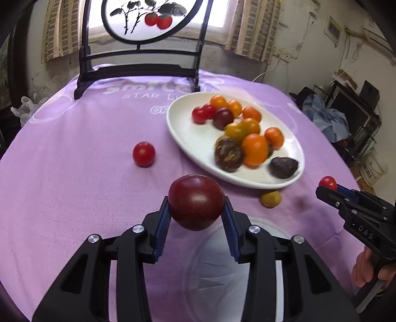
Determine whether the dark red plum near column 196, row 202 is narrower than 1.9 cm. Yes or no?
No
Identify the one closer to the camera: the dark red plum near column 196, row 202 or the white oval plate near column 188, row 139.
The closer one is the dark red plum.
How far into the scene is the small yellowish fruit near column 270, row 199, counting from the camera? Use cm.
That's 17.4 cm.
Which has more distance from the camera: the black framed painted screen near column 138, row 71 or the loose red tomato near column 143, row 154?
The farther one is the black framed painted screen.
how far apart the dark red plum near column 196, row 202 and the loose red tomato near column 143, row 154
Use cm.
It comes to 11.4 cm.
